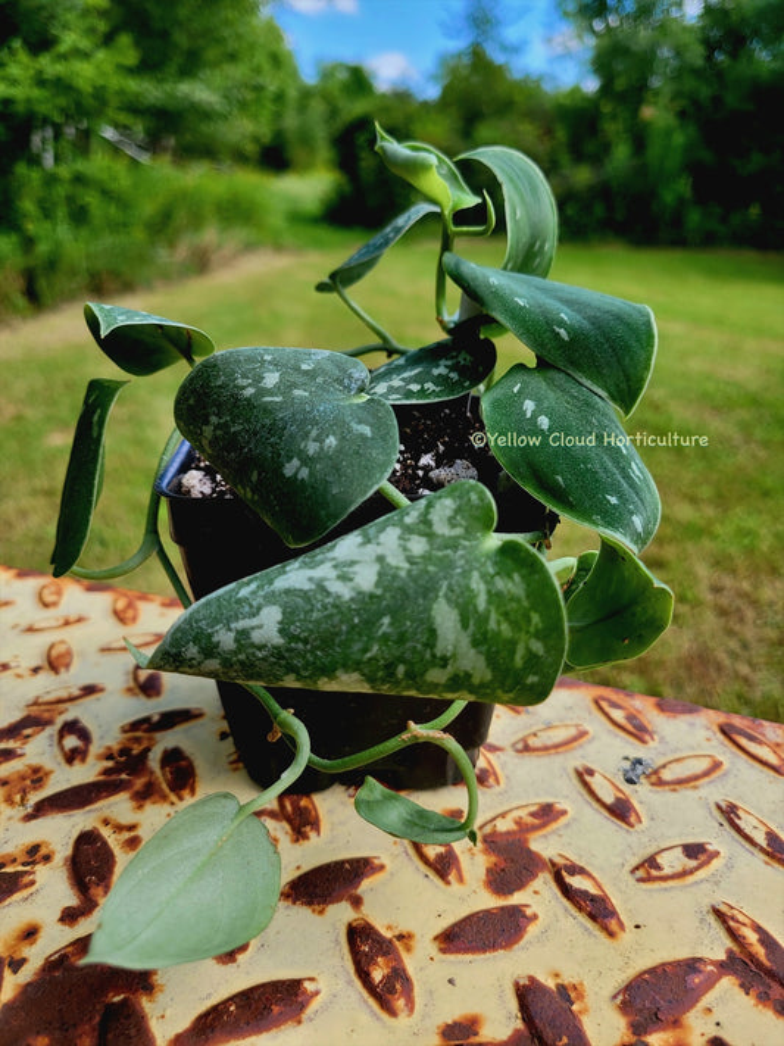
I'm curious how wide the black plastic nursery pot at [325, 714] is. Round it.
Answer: The black plastic nursery pot at [325, 714]: about 10 cm.
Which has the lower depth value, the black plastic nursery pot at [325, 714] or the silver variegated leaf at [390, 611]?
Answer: The silver variegated leaf, by the look of it.
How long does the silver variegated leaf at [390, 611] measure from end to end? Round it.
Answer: It's 9 cm long.
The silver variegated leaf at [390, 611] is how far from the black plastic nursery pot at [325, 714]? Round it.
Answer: Roughly 9 cm in a straight line.
